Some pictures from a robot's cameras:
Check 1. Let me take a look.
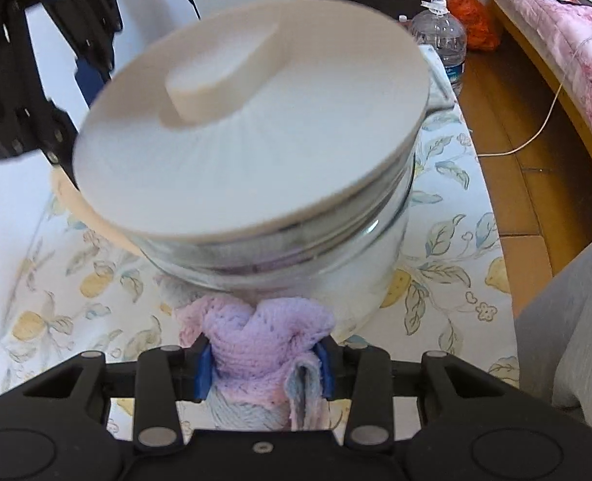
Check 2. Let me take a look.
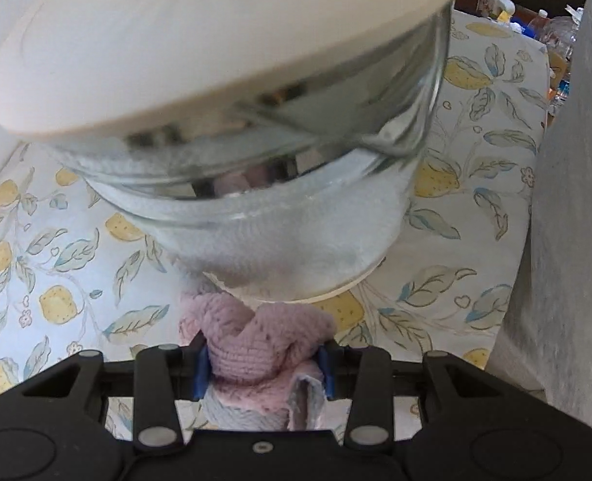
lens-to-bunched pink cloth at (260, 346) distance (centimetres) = 11
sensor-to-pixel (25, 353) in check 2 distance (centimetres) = 22
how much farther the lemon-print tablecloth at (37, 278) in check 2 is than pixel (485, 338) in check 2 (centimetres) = 6
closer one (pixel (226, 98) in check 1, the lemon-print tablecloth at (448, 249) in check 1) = pixel (226, 98) in check 1
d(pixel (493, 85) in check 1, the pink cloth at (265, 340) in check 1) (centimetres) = 163
